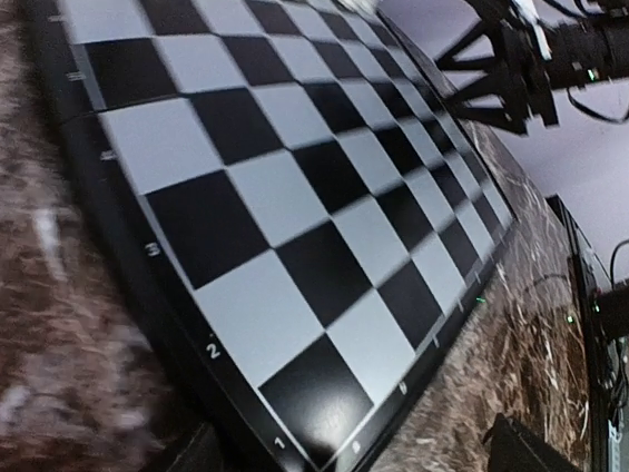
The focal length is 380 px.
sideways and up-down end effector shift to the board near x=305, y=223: left 0.7 inches / up 1.4 inches
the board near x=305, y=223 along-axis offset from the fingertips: 2.6 inches
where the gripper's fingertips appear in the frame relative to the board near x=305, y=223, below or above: below
